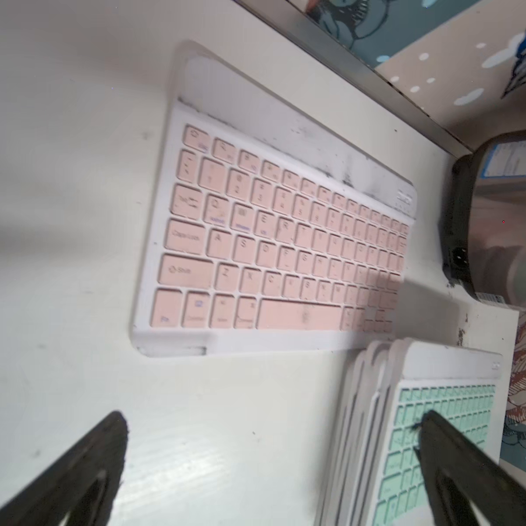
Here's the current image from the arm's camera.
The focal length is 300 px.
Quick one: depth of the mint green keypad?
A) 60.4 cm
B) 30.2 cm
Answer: B)
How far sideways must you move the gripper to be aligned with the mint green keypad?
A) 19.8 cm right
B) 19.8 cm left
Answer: A)
